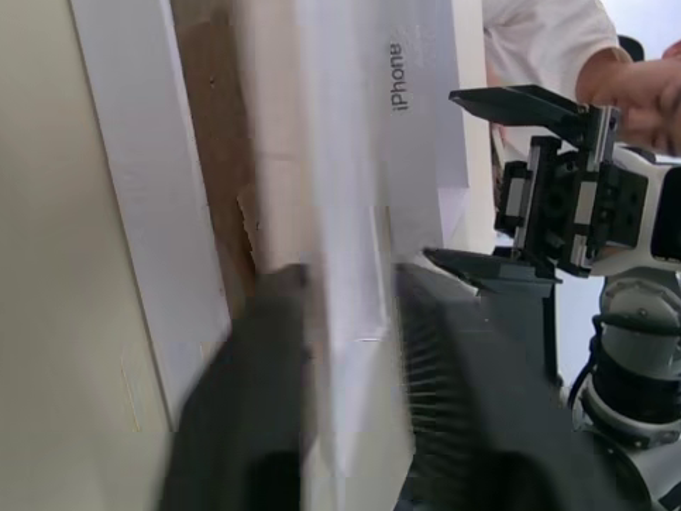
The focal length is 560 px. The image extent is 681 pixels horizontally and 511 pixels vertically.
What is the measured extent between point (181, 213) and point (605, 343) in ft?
1.138

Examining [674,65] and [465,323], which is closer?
[465,323]

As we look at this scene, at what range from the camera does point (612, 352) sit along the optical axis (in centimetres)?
37.6

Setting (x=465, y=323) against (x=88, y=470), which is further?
(x=88, y=470)

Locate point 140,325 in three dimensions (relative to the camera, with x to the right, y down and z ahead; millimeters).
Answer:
(-45, 16, 122)

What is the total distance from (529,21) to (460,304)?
3.183 feet

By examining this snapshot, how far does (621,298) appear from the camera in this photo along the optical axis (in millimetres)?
355

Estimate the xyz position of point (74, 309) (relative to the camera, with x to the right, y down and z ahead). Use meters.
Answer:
(-0.053, 0.011, 0.107)

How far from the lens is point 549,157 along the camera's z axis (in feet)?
0.902

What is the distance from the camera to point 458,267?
0.236 metres

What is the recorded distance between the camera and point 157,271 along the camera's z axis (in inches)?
4.58

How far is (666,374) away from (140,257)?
361 mm

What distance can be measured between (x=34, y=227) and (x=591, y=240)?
0.742 ft

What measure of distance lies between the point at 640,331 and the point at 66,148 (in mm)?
355

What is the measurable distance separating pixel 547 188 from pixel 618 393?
0.184m

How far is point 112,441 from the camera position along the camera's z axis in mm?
116

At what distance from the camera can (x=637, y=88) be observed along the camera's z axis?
899 mm

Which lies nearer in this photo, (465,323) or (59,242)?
(465,323)

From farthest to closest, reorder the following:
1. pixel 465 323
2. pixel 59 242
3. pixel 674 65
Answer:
pixel 674 65 → pixel 59 242 → pixel 465 323

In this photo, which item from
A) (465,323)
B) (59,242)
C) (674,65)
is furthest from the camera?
(674,65)

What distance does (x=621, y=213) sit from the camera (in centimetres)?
25.1

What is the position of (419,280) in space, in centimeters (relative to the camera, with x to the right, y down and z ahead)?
(1.2, 0.4, 8.5)

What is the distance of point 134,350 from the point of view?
0.397 ft
